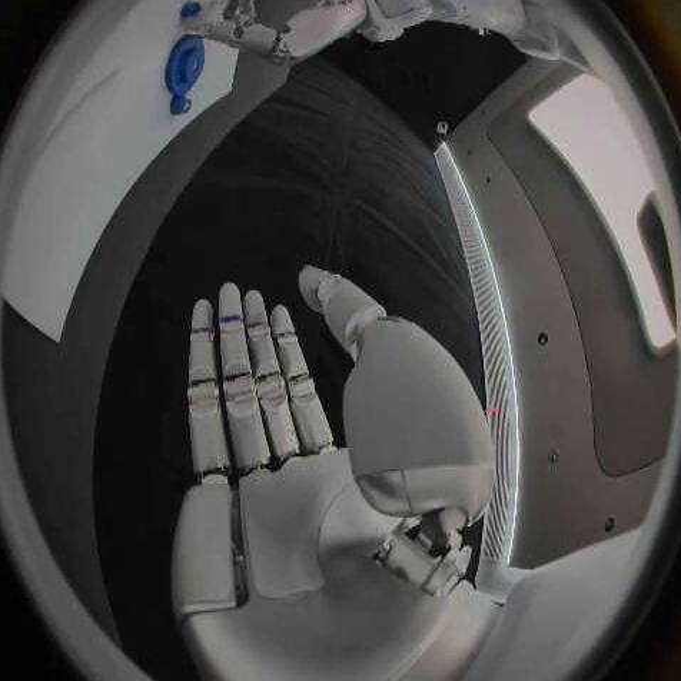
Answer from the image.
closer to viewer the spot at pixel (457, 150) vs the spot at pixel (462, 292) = spot at pixel (462, 292)
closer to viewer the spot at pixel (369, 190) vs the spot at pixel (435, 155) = spot at pixel (369, 190)
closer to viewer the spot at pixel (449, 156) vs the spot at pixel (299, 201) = spot at pixel (299, 201)
